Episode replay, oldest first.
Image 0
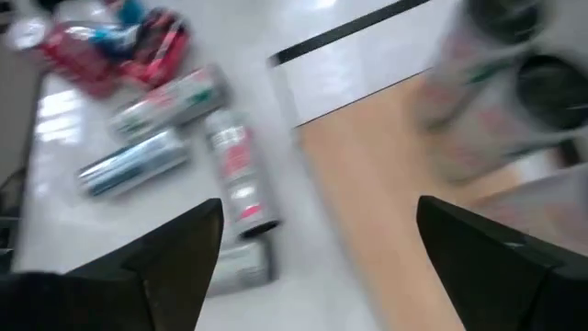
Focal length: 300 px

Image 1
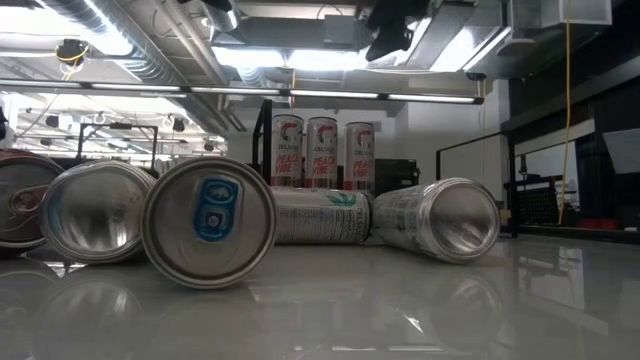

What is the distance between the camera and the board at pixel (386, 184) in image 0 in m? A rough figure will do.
about 0.33 m
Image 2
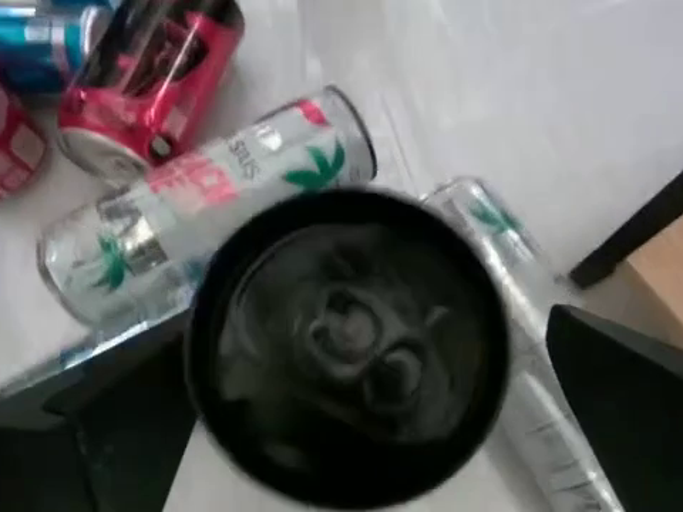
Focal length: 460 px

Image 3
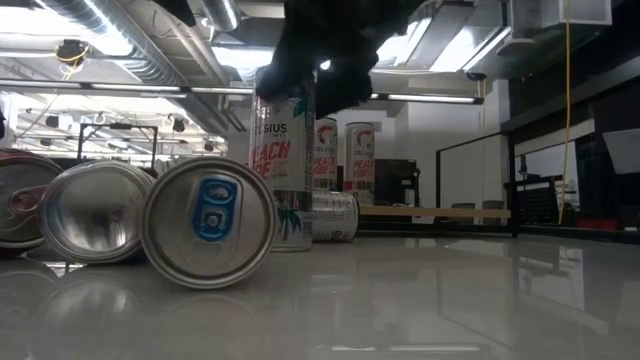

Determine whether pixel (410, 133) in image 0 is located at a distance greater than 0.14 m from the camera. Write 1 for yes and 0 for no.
1
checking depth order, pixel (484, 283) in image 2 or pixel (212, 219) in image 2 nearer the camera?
pixel (484, 283) in image 2
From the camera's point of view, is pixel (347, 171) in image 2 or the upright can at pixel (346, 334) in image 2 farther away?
pixel (347, 171) in image 2
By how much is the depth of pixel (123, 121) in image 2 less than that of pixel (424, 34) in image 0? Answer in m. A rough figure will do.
0.21 m
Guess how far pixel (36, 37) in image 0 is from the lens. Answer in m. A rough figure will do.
about 0.36 m
